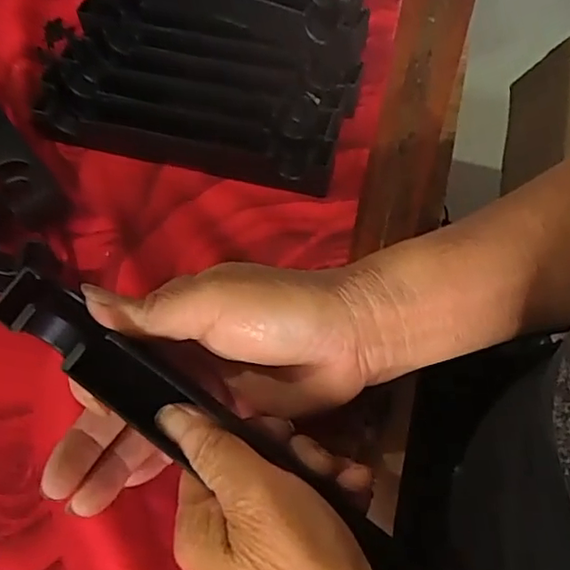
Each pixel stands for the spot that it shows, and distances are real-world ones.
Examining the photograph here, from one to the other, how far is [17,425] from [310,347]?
0.168m

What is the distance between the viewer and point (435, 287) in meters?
0.262

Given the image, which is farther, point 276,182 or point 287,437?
point 276,182

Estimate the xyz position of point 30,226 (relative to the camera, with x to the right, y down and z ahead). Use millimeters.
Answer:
(-154, -35, 347)

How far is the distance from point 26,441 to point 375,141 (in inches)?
10.94

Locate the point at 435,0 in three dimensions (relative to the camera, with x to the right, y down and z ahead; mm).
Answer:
(122, -231, 467)

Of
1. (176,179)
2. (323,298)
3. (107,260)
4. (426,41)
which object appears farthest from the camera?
(426,41)

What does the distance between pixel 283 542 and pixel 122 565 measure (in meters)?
0.115

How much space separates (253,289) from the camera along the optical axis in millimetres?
233

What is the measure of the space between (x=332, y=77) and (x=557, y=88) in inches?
15.53

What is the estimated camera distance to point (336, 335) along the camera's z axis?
0.241m

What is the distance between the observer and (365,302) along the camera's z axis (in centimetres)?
24.8

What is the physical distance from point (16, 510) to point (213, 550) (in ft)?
0.429

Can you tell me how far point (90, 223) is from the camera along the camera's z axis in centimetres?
35.6

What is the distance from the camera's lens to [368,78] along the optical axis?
0.421 metres

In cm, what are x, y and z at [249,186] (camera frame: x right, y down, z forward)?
(-2.3, -6.4, 37.3)

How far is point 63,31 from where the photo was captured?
442 mm

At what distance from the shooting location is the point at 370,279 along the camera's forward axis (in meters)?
0.253

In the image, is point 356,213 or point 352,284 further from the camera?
point 356,213

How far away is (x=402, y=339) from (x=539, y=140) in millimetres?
515

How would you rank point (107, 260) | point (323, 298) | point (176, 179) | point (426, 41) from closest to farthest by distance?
point (323, 298) → point (107, 260) → point (176, 179) → point (426, 41)

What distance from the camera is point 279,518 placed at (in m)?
0.189
